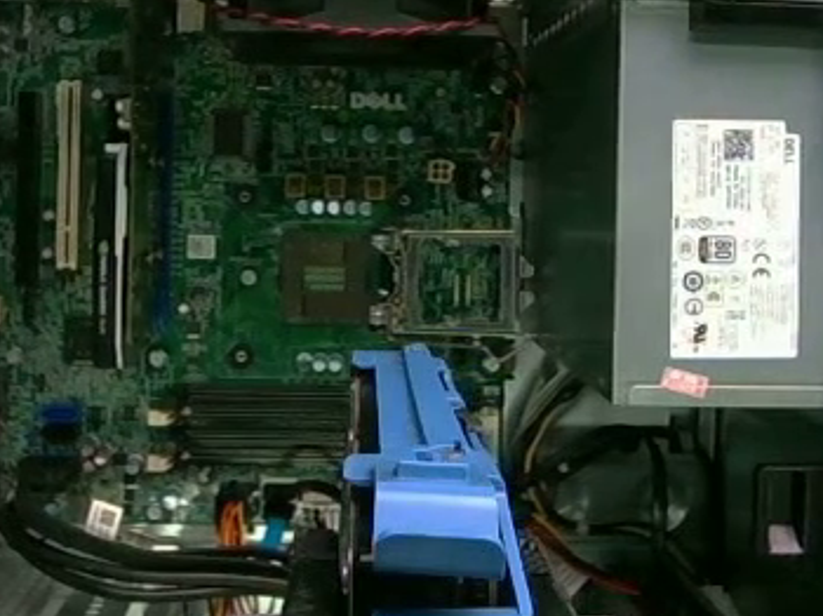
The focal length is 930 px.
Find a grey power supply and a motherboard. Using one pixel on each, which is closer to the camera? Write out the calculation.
Grey power supply: at (720, 229), depth ≈ 30.2 cm
Motherboard: at (299, 255), depth ≈ 43.5 cm
Comparison: 30.2 < 43.5
Closer: grey power supply
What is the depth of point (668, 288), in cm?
30.2
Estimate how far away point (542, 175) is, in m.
0.408
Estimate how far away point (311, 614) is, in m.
0.120
